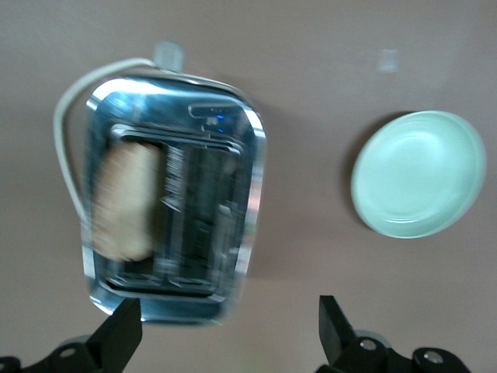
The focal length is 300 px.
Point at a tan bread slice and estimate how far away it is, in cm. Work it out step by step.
Pixel: (125, 202)
Edges: (94, 197), (156, 205)
Size in pixels = √((156 − 94)² + (205 − 197)²) = 63 px
Real size ≈ 5.5 cm
Distance from the camera = focal length × real size ÷ size in pixels = 300 × 5.5 ÷ 63 = 26.2 cm
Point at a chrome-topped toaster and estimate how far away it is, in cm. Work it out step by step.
Pixel: (175, 202)
Edges: (82, 190), (258, 201)
Size in pixels = √((258 − 82)² + (201 − 190)²) = 176 px
Real size ≈ 15.9 cm
Distance from the camera = focal length × real size ÷ size in pixels = 300 × 15.9 ÷ 176 = 27.1 cm
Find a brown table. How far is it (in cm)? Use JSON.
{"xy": [311, 70], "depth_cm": 41.8}
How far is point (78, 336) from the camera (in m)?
0.518
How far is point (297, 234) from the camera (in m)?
0.490
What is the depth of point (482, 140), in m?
0.466
